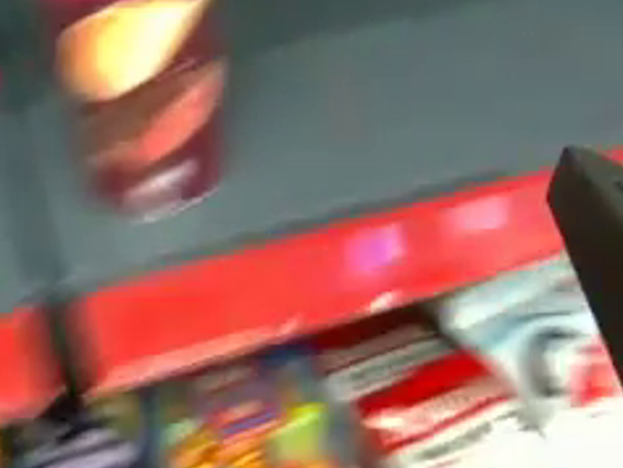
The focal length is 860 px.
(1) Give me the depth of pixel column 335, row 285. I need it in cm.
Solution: ~37.0 cm
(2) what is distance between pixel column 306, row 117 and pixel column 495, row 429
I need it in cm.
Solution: ~41.1 cm
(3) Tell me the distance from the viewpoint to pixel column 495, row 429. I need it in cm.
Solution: ~74.7 cm
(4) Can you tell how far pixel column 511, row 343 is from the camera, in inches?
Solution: ~31.6 in
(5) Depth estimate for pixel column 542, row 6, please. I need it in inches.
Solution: ~20.2 in
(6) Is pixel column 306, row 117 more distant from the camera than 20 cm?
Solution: yep
